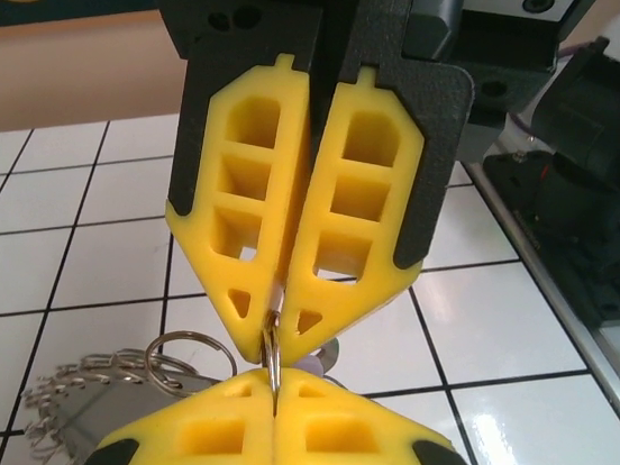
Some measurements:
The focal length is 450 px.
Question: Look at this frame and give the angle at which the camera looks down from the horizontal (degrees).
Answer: 46 degrees.

